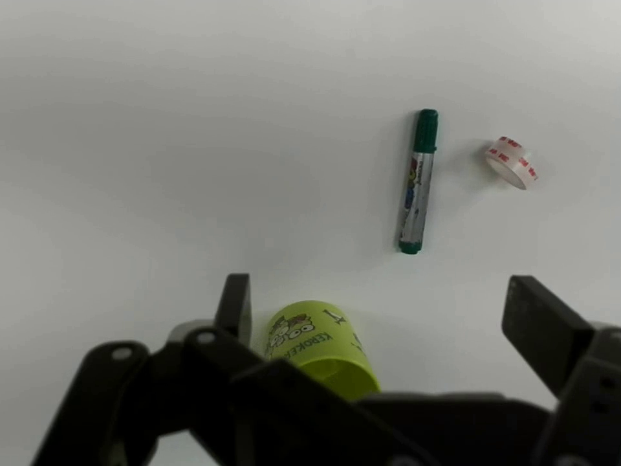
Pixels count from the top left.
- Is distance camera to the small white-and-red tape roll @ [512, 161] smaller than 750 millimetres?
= yes
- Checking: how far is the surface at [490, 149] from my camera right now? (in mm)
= 386
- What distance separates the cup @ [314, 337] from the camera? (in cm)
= 36.0
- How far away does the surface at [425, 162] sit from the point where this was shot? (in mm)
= 385
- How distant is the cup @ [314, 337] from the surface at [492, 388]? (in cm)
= 23.1
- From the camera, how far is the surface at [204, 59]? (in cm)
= 35.4
